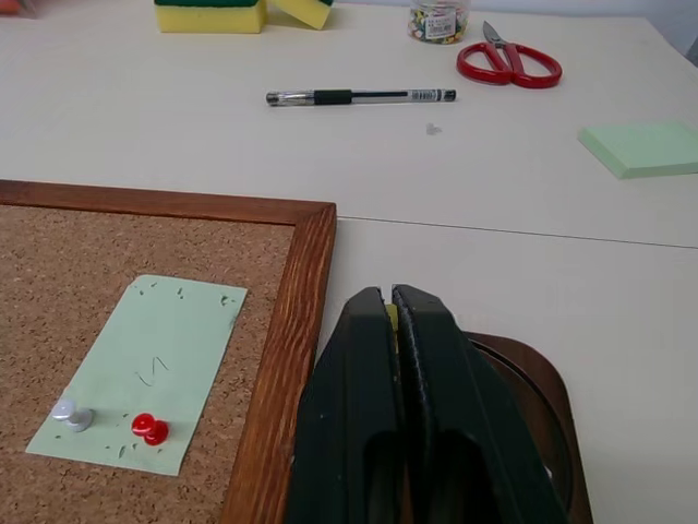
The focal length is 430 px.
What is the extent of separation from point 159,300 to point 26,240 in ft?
0.266

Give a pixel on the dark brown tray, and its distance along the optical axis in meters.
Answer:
(540, 385), 0.150 meters

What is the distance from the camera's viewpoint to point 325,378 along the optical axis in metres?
0.068

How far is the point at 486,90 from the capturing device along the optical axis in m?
0.360

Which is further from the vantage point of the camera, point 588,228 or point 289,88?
point 289,88

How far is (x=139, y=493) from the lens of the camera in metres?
0.127

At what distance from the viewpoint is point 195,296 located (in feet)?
0.586

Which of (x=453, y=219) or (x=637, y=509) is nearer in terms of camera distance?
(x=637, y=509)

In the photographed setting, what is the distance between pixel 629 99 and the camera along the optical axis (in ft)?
1.155

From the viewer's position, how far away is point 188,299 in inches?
6.98

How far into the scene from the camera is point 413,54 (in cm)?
41.0

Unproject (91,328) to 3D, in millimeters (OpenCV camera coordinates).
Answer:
(-99, 26, 167)

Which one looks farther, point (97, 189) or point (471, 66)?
point (471, 66)

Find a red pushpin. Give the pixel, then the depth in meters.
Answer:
[149, 429], 0.136 meters

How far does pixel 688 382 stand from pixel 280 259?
173 millimetres

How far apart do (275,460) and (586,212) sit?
8.53 inches

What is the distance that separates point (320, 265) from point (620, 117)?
0.952 ft

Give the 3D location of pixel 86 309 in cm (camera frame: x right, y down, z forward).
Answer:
(-10.4, 2.0, 17.3)

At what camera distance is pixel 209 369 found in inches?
6.13
